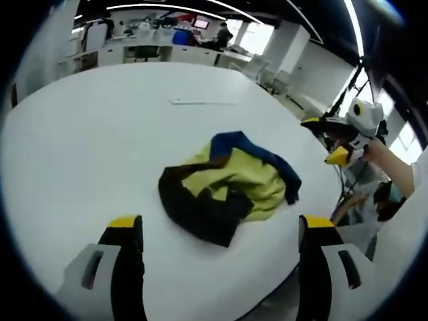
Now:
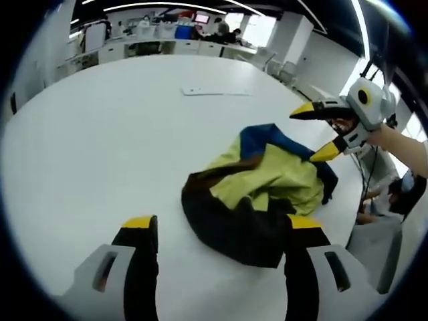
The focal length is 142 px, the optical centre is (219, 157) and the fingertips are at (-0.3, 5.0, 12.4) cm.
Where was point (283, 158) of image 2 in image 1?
[246, 160]
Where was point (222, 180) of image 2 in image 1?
[192, 174]
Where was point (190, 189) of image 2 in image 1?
[165, 179]
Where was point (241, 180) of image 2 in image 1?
[207, 175]
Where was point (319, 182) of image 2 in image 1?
[279, 182]
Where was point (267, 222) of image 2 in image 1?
[221, 208]
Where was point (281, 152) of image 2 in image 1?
[245, 155]
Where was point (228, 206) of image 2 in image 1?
[194, 194]
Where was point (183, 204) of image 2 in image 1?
[159, 190]
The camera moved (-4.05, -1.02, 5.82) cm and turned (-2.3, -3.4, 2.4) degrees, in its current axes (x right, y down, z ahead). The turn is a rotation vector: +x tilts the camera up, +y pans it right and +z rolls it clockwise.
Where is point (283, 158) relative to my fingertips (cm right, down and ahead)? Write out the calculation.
Match in image 1: (246, 160)
Lens distortion: too large to triangulate
Estimated depth ≈ 23.7 cm
Right of the camera ≈ 11.4 cm
Down from the camera ≈ 0.3 cm
Offset = (right, down, depth) - fingertips = (11.4, 0.3, 23.7) - (-0.3, 5.0, 12.4) = (11.7, -4.7, 11.3) cm
Between the fingers? no
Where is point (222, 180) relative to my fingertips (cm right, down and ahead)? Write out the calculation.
Match in image 1: (192, 174)
Lens distortion: small
Corrected for the turn = (192, 174) rotated by (2.3, 3.4, -2.4) degrees = (201, 169)
Disparity in x = 201 - 222 = -21 px
Pixels from centre = 201 - 219 = -18 px
Depth = (focal length · move right - pixels from centre · move ahead) / disparity = (142 · (-4.05) - (-18) · 5.82) / (-21) = (-575.1 - (-104.76)) / (-21) = -470.34 / (-21) = 22.4 cm
Right of the camera = (x - centre x) · depth / focal length = (222 - 219) · 22.4 / 142 = 0.5 cm
Down from the camera = (y - centre y) · depth / focal length = (180 - 157) · 22.4 / 142 = 3.6 cm
Offset = (right, down, depth) - fingertips = (0.5, 3.6, 22.4) - (-0.3, 5.0, 12.4) = (0.8, -1.4, 10.0) cm
Between the fingers? no
